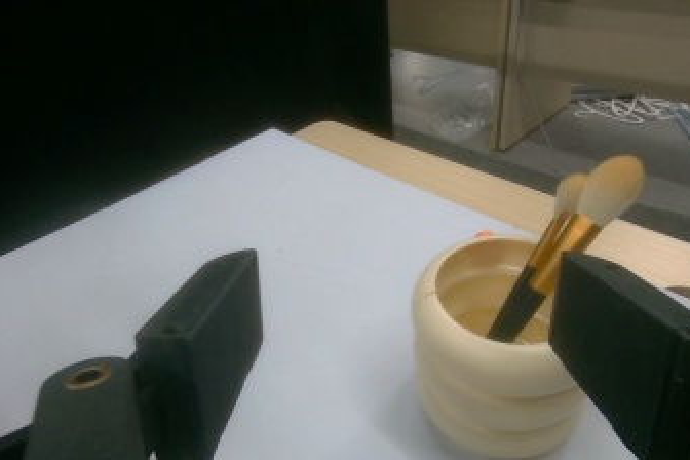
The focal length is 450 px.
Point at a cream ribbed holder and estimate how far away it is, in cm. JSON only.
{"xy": [502, 397], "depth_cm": 22.3}
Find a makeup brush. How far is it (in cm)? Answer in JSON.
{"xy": [615, 181], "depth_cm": 22.2}
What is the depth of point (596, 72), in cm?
160.1
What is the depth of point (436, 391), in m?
0.26
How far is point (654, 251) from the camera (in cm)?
42.1
